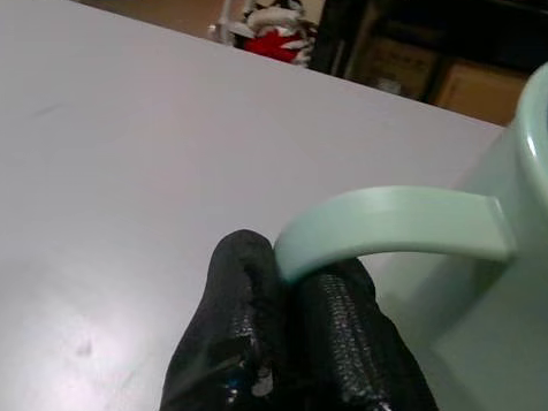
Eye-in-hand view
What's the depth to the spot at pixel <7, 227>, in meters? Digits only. 0.237
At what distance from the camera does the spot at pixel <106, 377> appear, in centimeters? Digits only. 18.1
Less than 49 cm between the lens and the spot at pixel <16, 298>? yes
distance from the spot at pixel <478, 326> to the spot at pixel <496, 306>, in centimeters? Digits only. 0.5
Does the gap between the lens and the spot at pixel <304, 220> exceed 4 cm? yes
